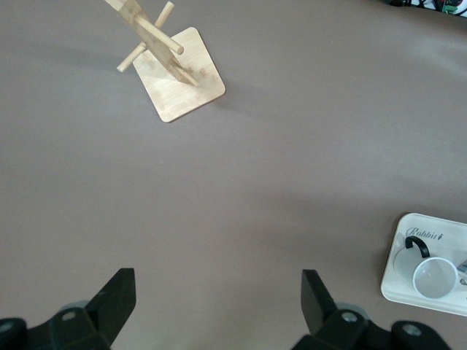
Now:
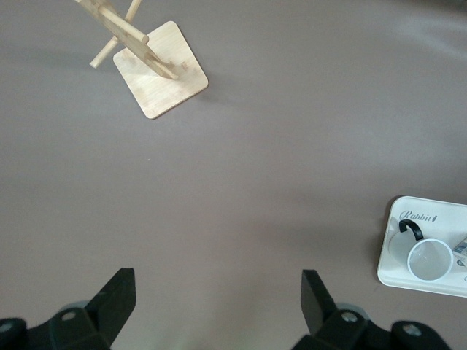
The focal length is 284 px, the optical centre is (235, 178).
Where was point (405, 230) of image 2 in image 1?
[411, 246]
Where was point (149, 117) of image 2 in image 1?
[164, 120]
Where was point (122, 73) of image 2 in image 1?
[141, 75]
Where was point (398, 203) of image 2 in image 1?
[405, 220]
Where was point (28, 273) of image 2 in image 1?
[33, 269]
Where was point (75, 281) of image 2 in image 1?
[80, 279]
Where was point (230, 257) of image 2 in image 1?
[236, 263]
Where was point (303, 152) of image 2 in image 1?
[314, 164]
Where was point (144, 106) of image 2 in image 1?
[160, 109]
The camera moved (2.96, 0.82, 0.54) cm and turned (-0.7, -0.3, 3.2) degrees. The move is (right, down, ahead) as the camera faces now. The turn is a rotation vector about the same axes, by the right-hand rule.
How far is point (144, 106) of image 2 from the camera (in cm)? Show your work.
Same point in image 1: (160, 109)
Lens distortion: small
Without the rotation = (160, 109) rotated by (0.7, 0.3, -3.2) degrees = (158, 110)
Shift in x = 158 − 144 = 14 px
Pixels from centre = 158 − 235 = -77 px
Depth = (focal length × move right − pixels from centre × move ahead) / shift = (284 × 2.96 − (-77) × 0.54) / 14 = (840.64 − (-41.58)) / 14 = 882.22 / 14 = 63.0 cm
